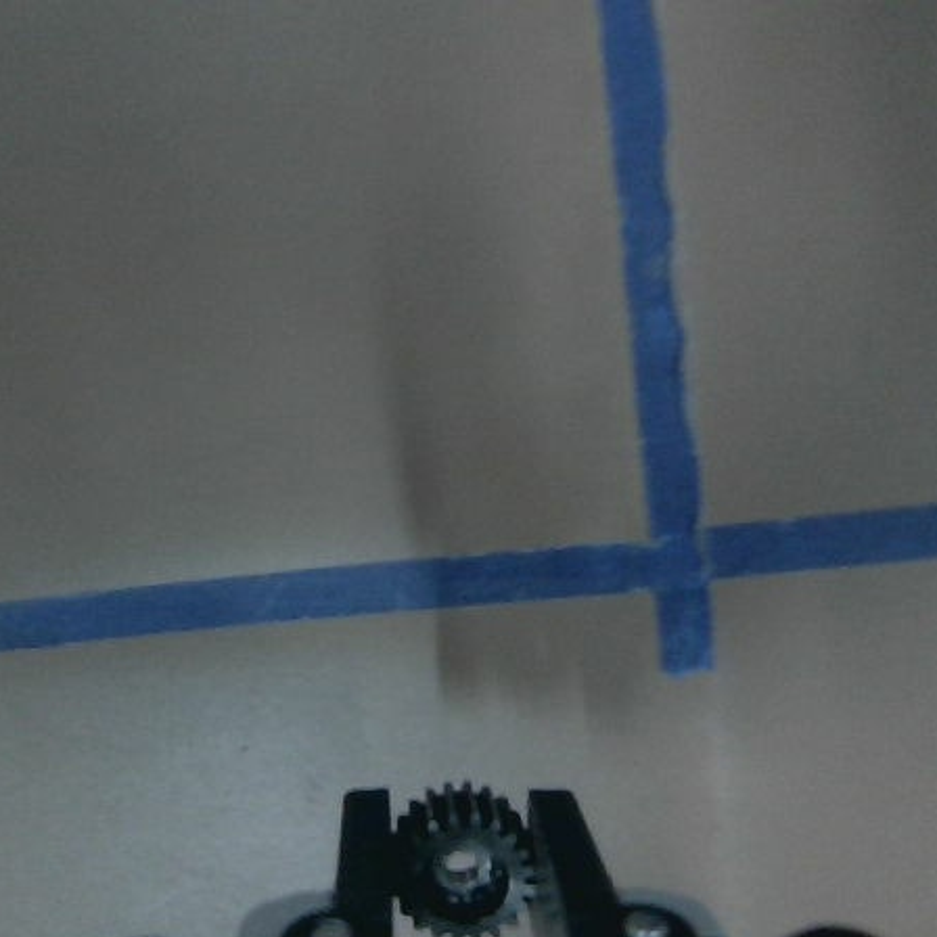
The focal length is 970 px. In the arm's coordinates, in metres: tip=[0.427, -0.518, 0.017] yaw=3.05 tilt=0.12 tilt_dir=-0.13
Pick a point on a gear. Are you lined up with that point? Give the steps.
Gear: pixel (465, 862)
Going straight down, the gripper lands at: (458, 852)
Error right in the picture ≈ 0.001 m
Error up in the picture ≈ -0.006 m
Picture right, in the arm's axes = (cos(yaw), sin(yaw)) = (cos(3.05), sin(3.05)) = (-0.996, 0.091)
Picture up, in the arm's axes = (-sin(yaw), cos(yaw)) = (-0.091, -0.996)
Move = error right × picture right + error up × picture up = 0.001 × (-0.996, 0.091) + (-0.006) × (-0.091, -0.996) = (0.000, 0.006) m
Goal = tip + move = (0.427, -0.518) + (0.000, 0.006) = (0.427, -0.512) m
Length of the move = √(0.000² + 0.006²) = 0.006 m
Lined up (within 0.02 m)? 0.006 < 0.02, so yes
